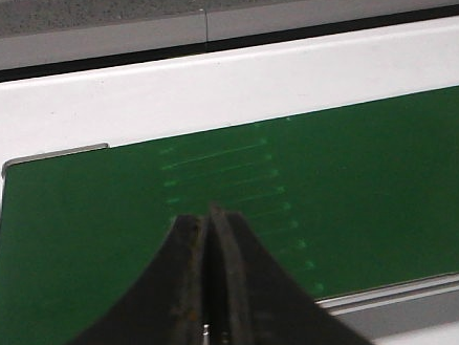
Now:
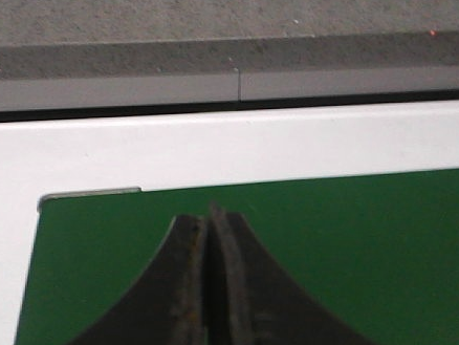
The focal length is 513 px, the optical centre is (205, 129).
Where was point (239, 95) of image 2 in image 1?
[206, 36]
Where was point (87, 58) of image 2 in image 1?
[42, 11]
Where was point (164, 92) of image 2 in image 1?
[128, 41]
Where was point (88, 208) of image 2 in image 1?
[56, 169]
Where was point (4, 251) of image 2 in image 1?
out of view
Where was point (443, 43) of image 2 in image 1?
out of view
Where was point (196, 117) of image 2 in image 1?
[165, 64]
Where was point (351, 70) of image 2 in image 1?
out of view
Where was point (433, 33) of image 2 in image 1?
out of view
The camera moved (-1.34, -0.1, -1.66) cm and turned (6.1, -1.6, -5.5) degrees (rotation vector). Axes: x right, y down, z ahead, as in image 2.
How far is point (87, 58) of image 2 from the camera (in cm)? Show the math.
In image 1: (42, 11)
Lens distortion: small
With the camera's turn undone = (42, 11) rotated by (-6.1, 1.6, 5.5) degrees = (70, 54)
Disparity in x = 70 - 87 = -17 px
Pixels from centre = 70 - 205 = -135 px
Depth = (focal length · move right - pixels from centre · move ahead) / disparity = (513 · (-1.34) - (-135) · (-1.66)) / (-17) = (-687.42 - 224.1) / (-17) = -911.52 / (-17) = 53.6 cm
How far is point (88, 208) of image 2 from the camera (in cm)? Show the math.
In image 1: (56, 169)
Lens distortion: small
With the camera's turn undone = (56, 169) rotated by (-6.1, 1.6, 5.5) degrees = (64, 210)
Disparity in x = 64 - 88 = -24 px
Pixels from centre = 64 - 205 = -141 px
Depth = (focal length · move right - pixels from centre · move ahead) / disparity = (513 · (-1.34) - (-141) · (-1.66)) / (-24) = (-687.42 - 234.06) / (-24) = -921.48 / (-24) = 38.4 cm
